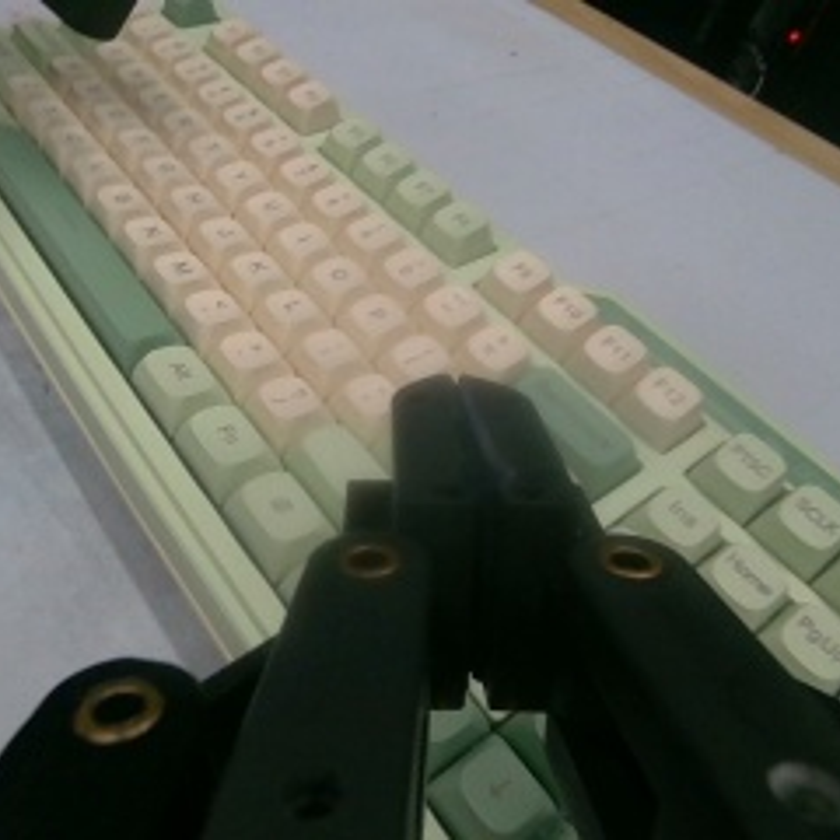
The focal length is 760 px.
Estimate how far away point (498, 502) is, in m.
0.079
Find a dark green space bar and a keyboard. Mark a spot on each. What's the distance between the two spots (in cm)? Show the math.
Dark green space bar: at (124, 316), depth ≈ 19.9 cm
Keyboard: at (250, 271), depth ≈ 21.6 cm
Offset across the image ≈ 3.3 cm
Depth offset = 21.6 − 19.9 = 1.7 cm
Straight-line distance = √(offset across the image² + depth offset²) = √(3.3² + 1.7²) = 3.7 cm
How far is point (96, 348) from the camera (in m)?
0.198
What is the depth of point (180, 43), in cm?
29.6
